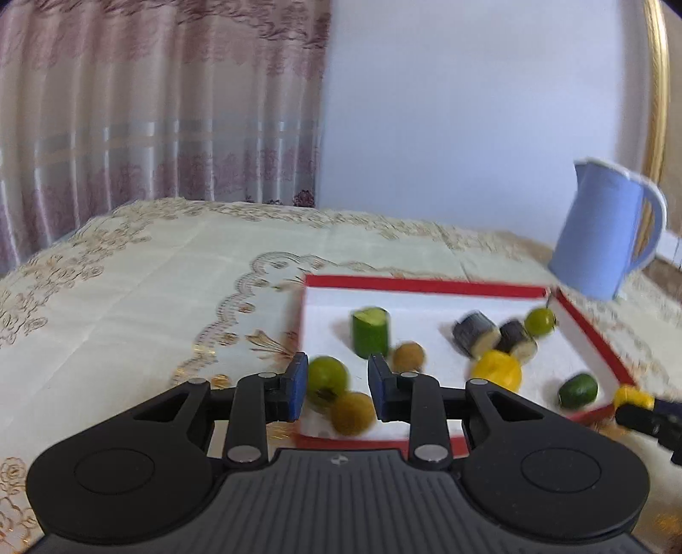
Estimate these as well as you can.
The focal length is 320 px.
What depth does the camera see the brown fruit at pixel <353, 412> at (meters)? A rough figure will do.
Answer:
Approx. 0.18 m.
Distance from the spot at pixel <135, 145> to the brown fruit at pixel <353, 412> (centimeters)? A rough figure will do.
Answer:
Approx. 85 cm.
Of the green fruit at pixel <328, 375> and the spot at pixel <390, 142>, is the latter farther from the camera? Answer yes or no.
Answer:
Yes.
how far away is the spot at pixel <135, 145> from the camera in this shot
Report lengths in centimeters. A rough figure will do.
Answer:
Approx. 66 cm.
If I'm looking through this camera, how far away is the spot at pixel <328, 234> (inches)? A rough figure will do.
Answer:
Approx. 20 in.
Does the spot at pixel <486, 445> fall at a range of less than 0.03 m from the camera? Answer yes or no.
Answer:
No.
